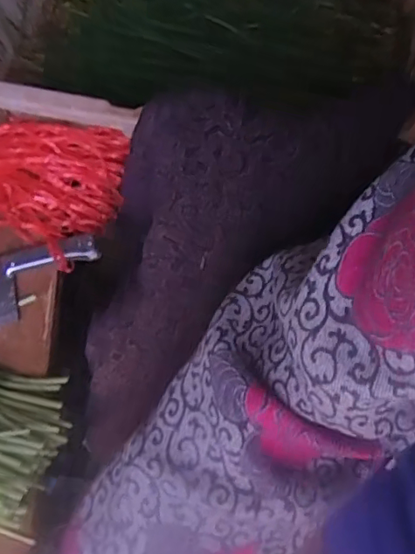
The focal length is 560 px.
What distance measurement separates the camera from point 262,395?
266 mm

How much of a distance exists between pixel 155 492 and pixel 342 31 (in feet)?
2.479

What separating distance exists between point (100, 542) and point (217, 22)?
753 millimetres

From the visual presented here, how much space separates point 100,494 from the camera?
31.5cm

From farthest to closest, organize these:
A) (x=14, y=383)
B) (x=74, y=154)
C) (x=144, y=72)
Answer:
(x=144, y=72), (x=74, y=154), (x=14, y=383)

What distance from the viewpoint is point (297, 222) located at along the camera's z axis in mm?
411

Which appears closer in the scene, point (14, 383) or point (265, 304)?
point (265, 304)

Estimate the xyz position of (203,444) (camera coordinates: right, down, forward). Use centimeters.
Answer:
(-0.1, 8.3, 28.6)

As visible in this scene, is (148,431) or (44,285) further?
(44,285)

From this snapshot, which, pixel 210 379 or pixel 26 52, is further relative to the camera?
pixel 26 52

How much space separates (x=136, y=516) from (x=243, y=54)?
711 millimetres

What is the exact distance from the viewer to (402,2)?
33.31 inches

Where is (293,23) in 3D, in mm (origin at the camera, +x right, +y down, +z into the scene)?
(135, -399, 842)

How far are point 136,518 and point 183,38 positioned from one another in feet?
2.468

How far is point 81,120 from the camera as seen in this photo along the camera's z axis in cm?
65.2

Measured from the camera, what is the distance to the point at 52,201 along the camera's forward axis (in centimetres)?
67.5

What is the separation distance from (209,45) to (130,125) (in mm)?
288

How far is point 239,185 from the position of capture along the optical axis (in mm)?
413

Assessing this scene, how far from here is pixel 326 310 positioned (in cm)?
23.8

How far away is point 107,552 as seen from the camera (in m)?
0.296

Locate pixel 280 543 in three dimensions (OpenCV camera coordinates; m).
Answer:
(0.040, 0.140, 0.303)

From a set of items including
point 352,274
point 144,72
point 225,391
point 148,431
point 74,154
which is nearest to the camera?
point 352,274

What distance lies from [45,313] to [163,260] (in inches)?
11.52
